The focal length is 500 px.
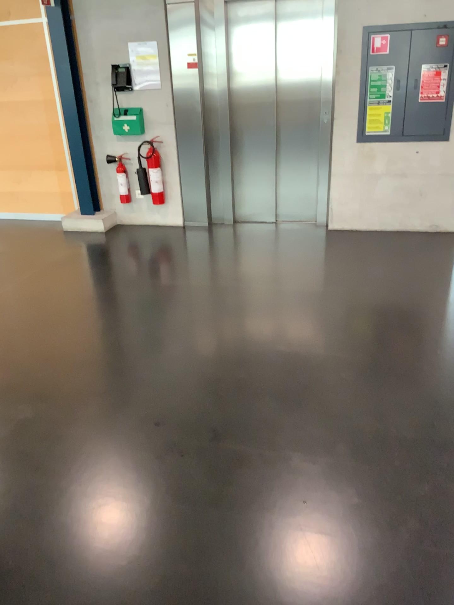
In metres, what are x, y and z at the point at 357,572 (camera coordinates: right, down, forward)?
(0.43, 0.91, 1.66)

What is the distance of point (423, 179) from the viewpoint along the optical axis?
4.70m

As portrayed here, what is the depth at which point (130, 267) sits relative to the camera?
4379 millimetres

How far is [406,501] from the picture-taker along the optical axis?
1916 millimetres

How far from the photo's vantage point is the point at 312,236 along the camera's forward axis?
16.3 ft

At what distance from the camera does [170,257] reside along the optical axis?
14.9 ft

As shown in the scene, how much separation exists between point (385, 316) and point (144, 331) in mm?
1575

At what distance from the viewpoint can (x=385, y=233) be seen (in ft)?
16.1

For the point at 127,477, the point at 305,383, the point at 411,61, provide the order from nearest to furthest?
1. the point at 127,477
2. the point at 305,383
3. the point at 411,61

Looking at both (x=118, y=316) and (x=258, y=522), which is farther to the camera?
(x=118, y=316)

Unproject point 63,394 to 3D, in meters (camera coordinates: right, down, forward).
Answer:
(-0.86, 0.52, 2.66)

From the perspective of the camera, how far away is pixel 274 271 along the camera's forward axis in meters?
4.11

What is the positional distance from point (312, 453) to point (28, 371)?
66.4 inches

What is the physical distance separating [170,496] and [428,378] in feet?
4.86

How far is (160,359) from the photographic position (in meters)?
2.96

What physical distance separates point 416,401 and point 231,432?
92 cm

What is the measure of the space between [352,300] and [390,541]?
1.99m

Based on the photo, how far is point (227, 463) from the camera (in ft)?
7.04

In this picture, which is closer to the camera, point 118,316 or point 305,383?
point 305,383

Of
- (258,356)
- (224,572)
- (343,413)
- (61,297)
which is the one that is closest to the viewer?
(224,572)

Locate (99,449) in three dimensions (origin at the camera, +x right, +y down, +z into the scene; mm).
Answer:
(-569, 688, 2262)

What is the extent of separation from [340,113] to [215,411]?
3325 mm

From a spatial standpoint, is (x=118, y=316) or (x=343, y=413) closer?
(x=343, y=413)
